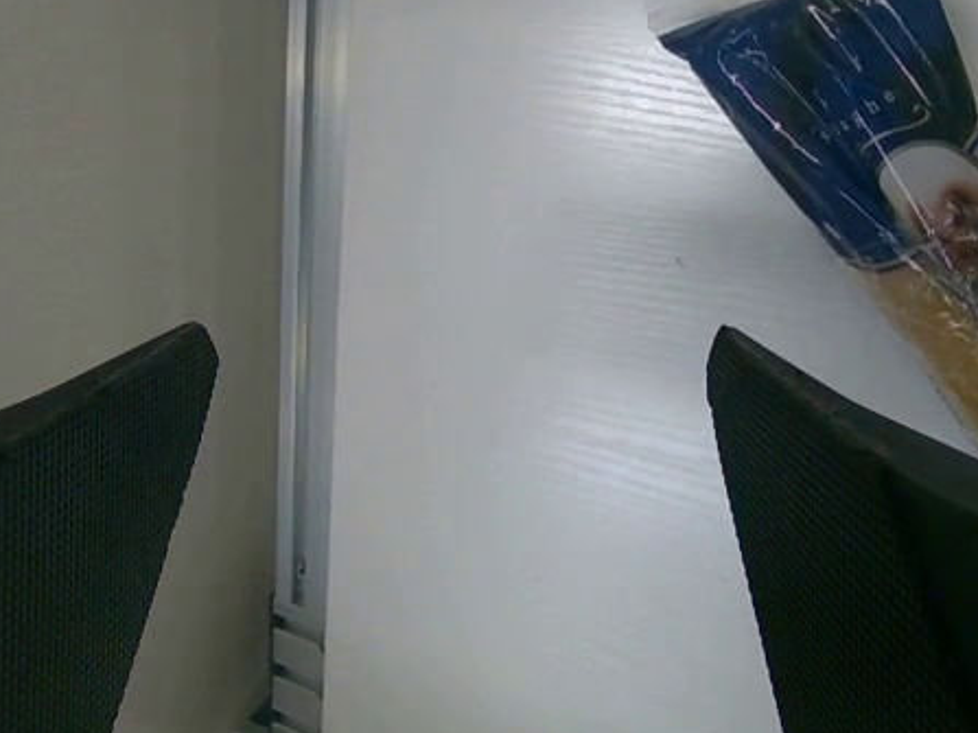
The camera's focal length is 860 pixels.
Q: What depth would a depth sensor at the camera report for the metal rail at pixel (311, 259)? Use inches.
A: around 15.8 inches
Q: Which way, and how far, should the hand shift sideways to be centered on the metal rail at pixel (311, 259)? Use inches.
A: left 3.1 inches
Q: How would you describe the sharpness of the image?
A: Somewhat soft and grainy
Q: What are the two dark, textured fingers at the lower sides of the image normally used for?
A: They are normally used to grasp and hold objects.
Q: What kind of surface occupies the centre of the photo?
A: It is a smooth, pale surface that reflects light in rippled streaks.
